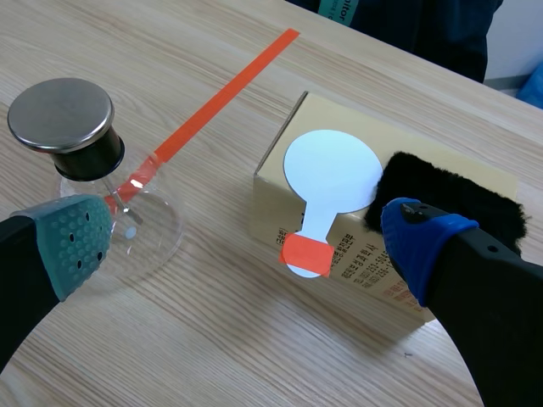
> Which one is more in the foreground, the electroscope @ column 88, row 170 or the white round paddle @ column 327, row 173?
It looks like the electroscope is nearer.
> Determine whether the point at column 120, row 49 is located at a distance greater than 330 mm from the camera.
Yes
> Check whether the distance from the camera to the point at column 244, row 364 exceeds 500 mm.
No
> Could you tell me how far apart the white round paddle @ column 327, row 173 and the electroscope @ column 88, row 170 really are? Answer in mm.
It's about 146 mm.
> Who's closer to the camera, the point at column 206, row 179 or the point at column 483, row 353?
It's the point at column 483, row 353.
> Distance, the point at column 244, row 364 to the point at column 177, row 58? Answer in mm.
I'd say 377 mm.
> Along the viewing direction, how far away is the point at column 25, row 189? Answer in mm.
It's roughly 320 mm from the lens.
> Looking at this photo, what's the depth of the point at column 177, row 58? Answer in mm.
I'd estimate 435 mm.
